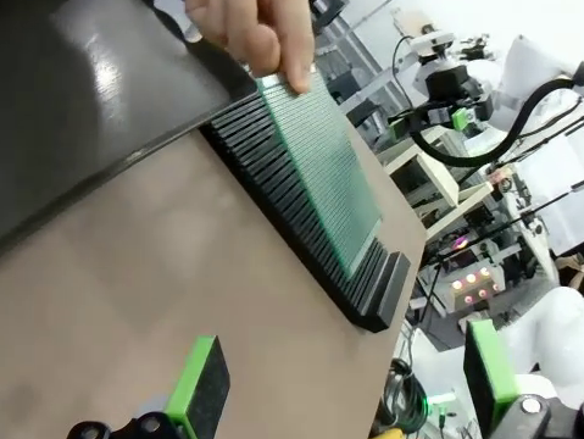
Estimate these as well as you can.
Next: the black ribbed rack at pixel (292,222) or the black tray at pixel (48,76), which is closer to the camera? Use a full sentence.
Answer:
In this photo, of the black ribbed rack at pixel (292,222) and the black tray at pixel (48,76), the one closer to the camera is the black tray.
